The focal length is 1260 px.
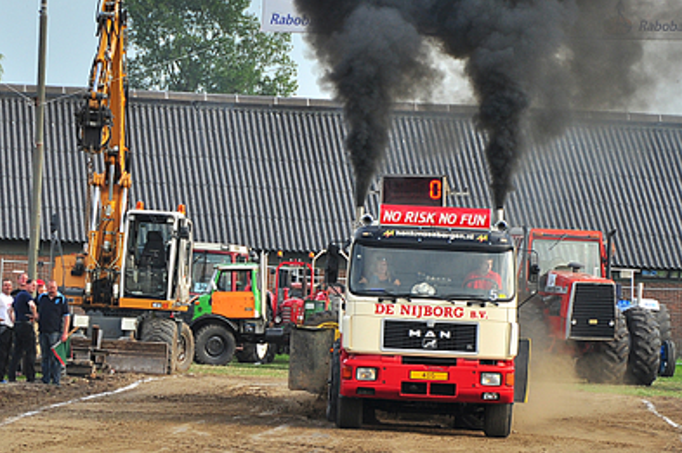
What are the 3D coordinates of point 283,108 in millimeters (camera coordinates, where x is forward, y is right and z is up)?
(47208, -2145, 4427)

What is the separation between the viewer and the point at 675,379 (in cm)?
3166

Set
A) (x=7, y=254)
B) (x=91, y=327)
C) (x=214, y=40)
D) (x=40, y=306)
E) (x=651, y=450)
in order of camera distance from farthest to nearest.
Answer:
(x=214, y=40) > (x=7, y=254) > (x=91, y=327) > (x=40, y=306) > (x=651, y=450)

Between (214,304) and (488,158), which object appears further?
(214,304)

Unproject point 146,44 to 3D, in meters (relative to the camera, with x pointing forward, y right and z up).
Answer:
(76.48, -11.78, 11.06)

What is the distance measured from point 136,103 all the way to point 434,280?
32.5 m

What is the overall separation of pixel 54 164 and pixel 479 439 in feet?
102

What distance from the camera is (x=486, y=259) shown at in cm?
1603

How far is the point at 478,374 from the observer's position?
51.5 ft

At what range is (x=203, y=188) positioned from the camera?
145 ft

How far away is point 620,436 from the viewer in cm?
1711

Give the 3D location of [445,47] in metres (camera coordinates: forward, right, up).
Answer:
(22.41, 1.86, 3.19)

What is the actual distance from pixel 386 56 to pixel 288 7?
103 feet

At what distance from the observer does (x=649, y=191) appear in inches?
1798

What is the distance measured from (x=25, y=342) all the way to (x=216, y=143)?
82.0 feet

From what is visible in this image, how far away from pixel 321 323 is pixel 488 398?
383 cm

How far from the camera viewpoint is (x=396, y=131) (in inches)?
1836

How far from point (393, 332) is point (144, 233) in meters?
11.7

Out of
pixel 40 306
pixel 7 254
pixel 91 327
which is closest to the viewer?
pixel 40 306

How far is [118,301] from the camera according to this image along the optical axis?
84.0 feet

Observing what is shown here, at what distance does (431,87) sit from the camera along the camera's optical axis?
75.9 ft

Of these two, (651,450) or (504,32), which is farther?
(504,32)

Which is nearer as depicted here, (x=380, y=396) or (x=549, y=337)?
(x=380, y=396)
